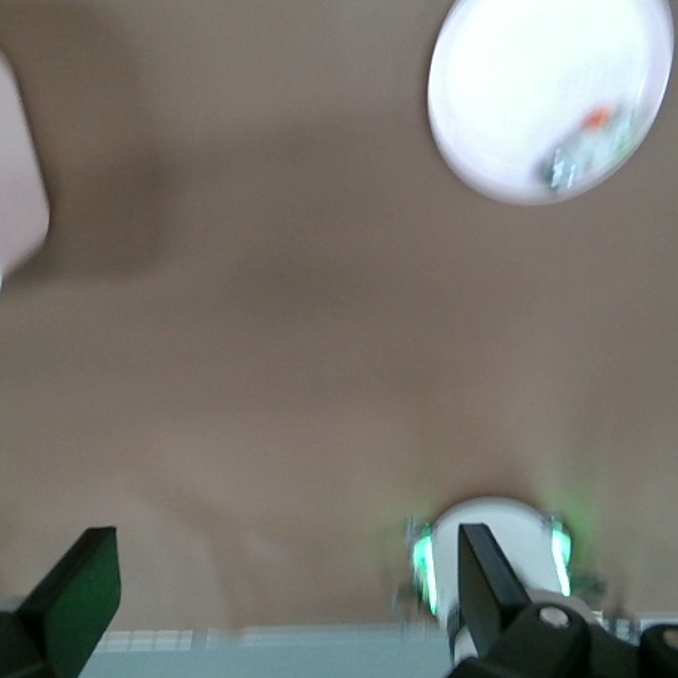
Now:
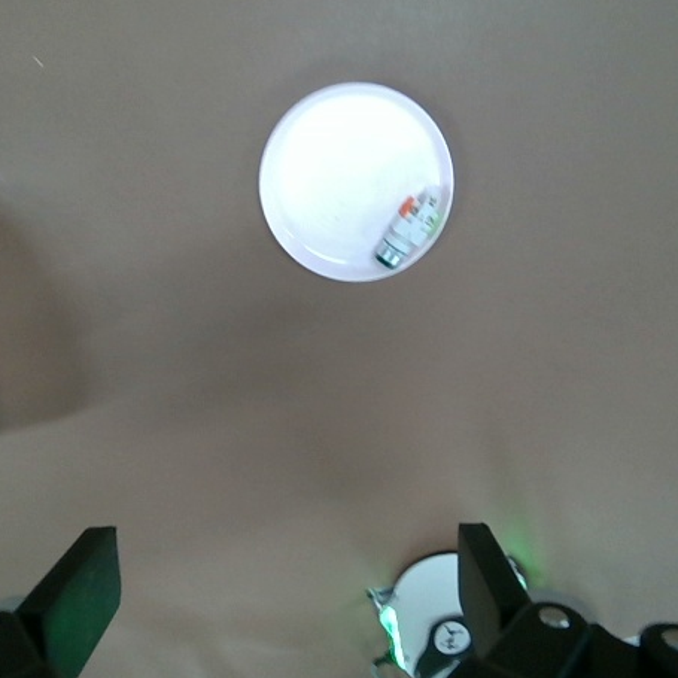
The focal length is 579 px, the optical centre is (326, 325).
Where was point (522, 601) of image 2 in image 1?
on the gripper
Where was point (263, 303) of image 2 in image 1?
[389, 194]
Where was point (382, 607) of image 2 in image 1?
[416, 538]
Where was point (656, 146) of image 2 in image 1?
out of view
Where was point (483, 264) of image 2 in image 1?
[651, 207]
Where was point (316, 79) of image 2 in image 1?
out of view
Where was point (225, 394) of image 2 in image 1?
[317, 287]
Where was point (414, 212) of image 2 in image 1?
[603, 125]
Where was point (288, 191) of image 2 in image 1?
[460, 67]
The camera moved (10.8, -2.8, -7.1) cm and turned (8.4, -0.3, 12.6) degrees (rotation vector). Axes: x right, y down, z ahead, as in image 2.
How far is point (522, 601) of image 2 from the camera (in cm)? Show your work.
Same point in image 1: it moves with the camera, so can't triangulate
Depth by eye ≈ 11.5 cm
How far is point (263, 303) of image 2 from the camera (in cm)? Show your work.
Same point in image 1: (389, 194)
Lens distortion: small
Corrected for the turn = (389, 194) rotated by (-8.4, 0.3, -12.6) degrees = (370, 270)
Disparity in x = 370 - 263 = 107 px
Pixels from centre = 370 - 326 = 44 px
Depth = (focal length × move right - pixels from centre × move ahead) / disparity = (579 × 10.8 - 44 × (-7.1)) / 107 = (6253.2 - (-312.4)) / 107 = 6565.6 / 107 = 61.4 cm
